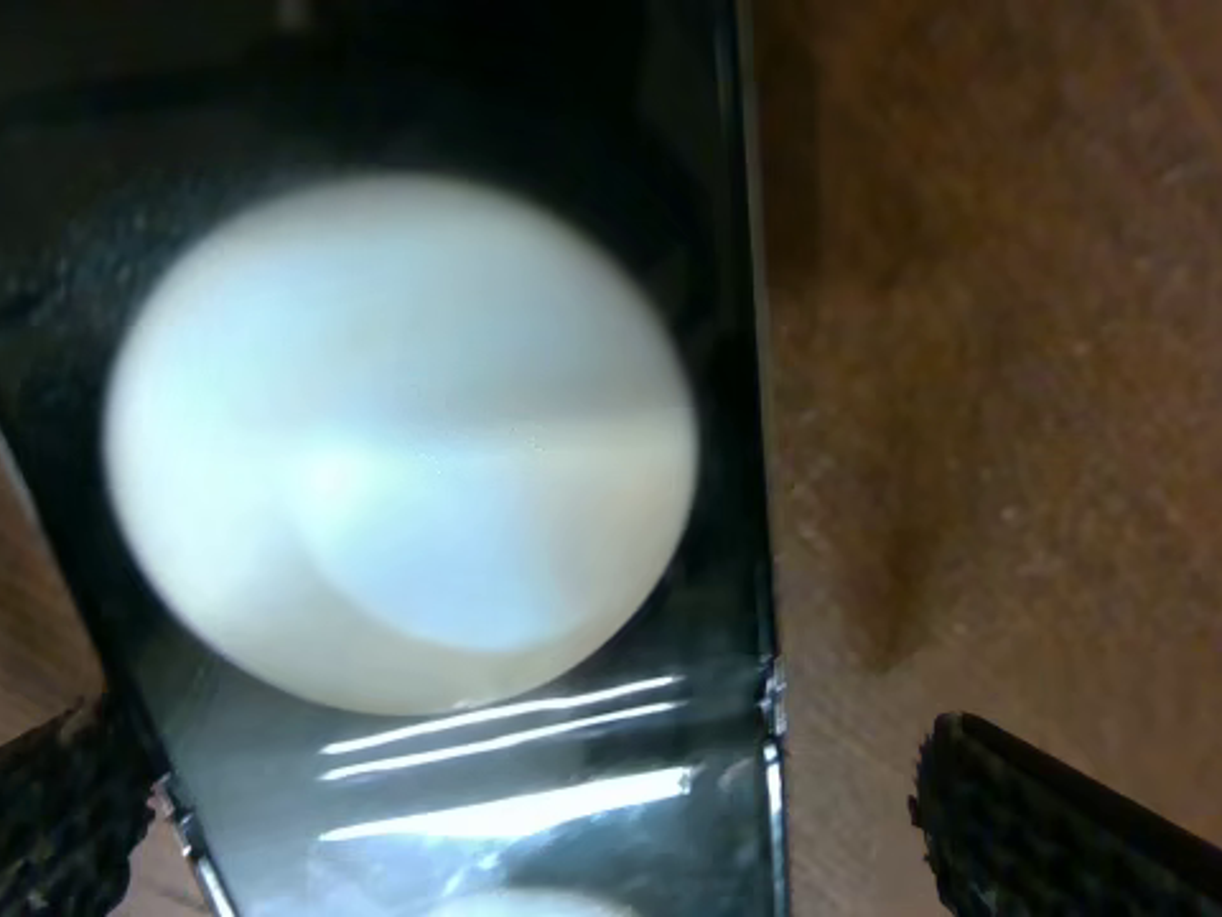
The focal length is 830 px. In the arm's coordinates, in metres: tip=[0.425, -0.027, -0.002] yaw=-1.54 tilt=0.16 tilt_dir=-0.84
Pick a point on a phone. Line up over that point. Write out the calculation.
Phone: pixel (72, 128)
Going straight down, the gripper lands at: (540, 746)
Gap right in the image ≈ -0.042 m
Gap up in the image ≈ 0.066 m
Image right, in the arm's axes = (cos(yaw), sin(yaw)) = (cos(-1.54), sin(-1.54)) = (0.031, -1.000)
Image up, in the arm's axes = (-sin(yaw), cos(yaw)) = (1.000, 0.031)
Move = gap right · image right + gap up · image up = -0.042 · (0.031, -1.000) + 0.066 · (1.000, 0.031) = (0.065, 0.044) m
Target = tip + move = (0.425, -0.027) + (0.065, 0.044) = (0.490, 0.017) m
Length of the move = √(0.065² + 0.044²) = 0.078 m
Lined up before the move (within 0.02 m)? 0.078 ≥ 0.02, so no
